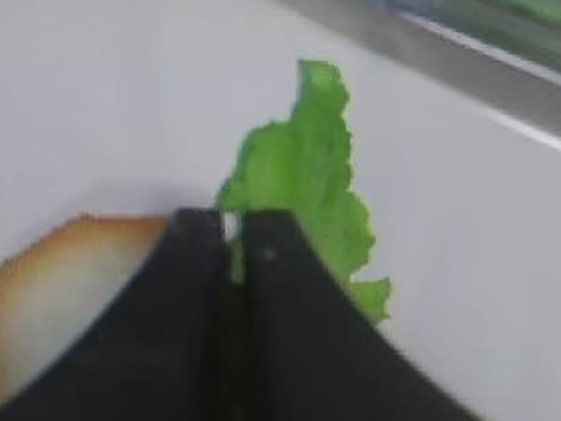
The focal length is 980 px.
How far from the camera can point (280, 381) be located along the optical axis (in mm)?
81

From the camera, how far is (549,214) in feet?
0.94

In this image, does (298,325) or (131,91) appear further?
(131,91)

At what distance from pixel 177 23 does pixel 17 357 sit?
115mm

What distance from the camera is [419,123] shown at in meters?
0.30

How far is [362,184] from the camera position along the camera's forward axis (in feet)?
0.97

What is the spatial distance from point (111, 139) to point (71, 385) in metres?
0.24

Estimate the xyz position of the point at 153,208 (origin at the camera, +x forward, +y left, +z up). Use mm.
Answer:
(308, 40, 1)

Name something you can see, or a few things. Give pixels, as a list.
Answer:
- leaf (302, 184)

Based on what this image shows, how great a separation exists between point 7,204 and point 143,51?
0.219 ft

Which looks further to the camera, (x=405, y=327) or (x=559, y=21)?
(x=405, y=327)

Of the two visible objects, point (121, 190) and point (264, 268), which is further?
point (121, 190)

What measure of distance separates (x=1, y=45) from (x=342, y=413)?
0.925 ft

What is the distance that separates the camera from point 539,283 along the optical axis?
28.3 cm

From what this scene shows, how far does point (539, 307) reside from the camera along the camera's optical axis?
0.28 m

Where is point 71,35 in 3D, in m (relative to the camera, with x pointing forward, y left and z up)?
(0.324, 0.071, 0.059)

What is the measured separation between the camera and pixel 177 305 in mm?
94

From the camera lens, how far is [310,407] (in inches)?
2.98
